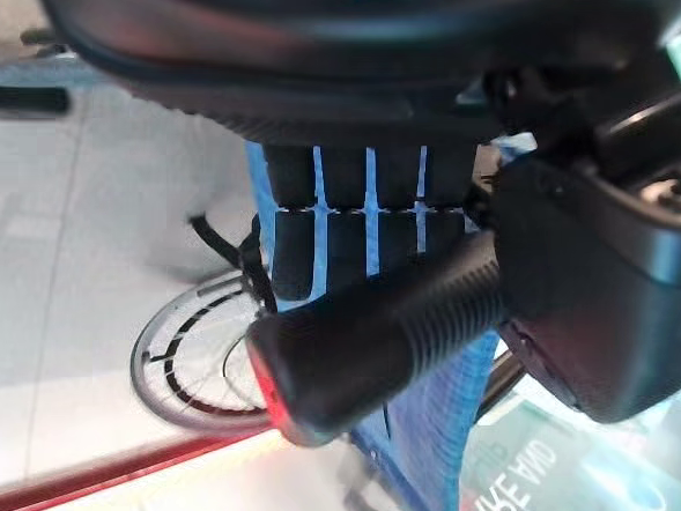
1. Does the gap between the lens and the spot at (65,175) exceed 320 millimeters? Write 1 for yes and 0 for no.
1
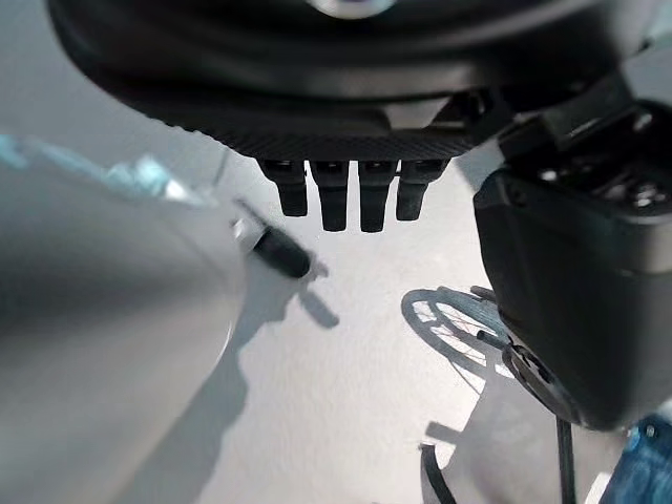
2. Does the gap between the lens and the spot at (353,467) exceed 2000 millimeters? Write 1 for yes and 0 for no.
0
